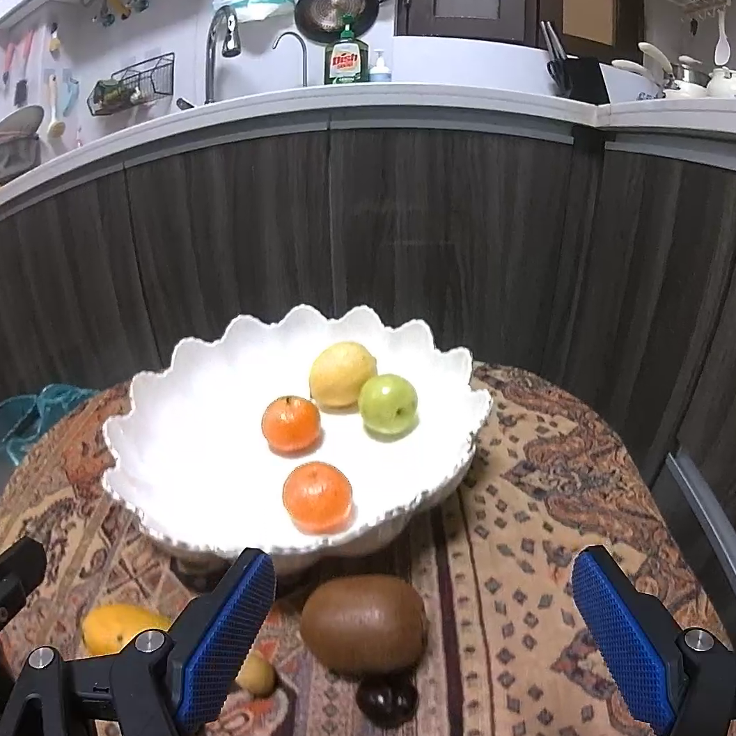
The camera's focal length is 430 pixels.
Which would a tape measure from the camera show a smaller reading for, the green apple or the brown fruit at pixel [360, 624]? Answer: the brown fruit
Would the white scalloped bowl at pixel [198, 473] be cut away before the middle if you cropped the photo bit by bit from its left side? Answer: yes
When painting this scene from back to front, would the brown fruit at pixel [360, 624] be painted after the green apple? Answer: yes
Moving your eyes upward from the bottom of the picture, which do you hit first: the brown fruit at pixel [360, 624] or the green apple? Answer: the brown fruit
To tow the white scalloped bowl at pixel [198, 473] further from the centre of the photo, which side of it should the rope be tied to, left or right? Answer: left
